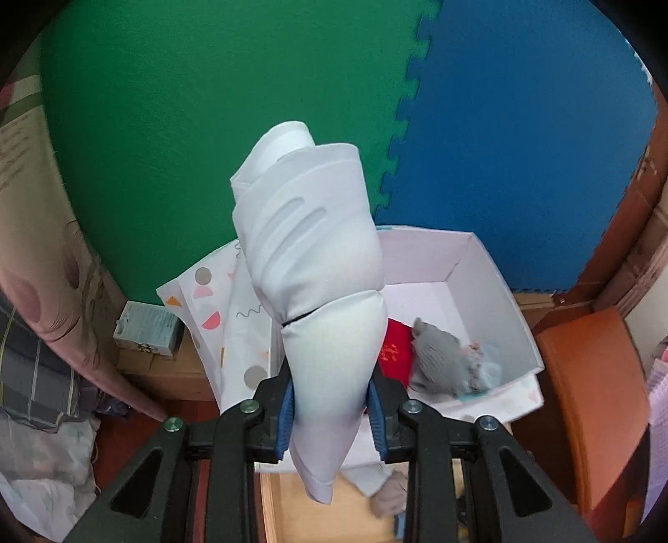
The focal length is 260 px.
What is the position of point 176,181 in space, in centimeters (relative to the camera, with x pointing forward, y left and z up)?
(34.7, 26.0, 18.1)

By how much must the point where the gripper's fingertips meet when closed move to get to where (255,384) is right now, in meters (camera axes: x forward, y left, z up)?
(0.147, 0.088, -0.078)

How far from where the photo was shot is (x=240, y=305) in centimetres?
33.3

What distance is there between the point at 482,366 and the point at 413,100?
385mm

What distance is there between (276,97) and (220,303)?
327 millimetres

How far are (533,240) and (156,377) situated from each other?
3.293 ft

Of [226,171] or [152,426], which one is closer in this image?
[226,171]

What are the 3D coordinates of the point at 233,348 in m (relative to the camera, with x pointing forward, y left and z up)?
(0.302, 0.123, -0.076)

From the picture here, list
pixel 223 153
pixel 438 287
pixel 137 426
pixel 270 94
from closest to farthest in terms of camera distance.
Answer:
pixel 270 94, pixel 223 153, pixel 438 287, pixel 137 426

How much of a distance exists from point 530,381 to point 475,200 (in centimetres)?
36.1

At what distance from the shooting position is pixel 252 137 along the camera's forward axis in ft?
1.071

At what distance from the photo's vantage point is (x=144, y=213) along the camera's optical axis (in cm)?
37.0

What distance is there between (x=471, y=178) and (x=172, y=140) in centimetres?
53.0

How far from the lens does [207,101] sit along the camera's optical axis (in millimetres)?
265

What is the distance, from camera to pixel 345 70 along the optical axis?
0.261 metres

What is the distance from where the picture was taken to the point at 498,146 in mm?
342

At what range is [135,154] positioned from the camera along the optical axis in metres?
0.289

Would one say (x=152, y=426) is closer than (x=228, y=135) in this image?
No

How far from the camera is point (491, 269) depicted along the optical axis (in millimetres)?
304

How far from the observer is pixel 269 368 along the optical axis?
0.290 meters

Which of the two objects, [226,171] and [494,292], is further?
[226,171]

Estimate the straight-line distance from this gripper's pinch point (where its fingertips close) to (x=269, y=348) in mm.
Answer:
196

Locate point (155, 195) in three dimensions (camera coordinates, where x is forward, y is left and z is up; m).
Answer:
(0.354, 0.310, 0.164)

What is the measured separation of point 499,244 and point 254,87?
2.018 ft

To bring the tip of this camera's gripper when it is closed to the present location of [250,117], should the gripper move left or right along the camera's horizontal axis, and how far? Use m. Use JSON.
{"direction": "left", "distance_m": 0.118}

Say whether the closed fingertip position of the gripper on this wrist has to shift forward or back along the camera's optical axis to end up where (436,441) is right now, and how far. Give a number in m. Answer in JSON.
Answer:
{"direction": "back", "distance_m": 0.074}

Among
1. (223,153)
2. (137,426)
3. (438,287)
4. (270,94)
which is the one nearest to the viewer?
(270,94)
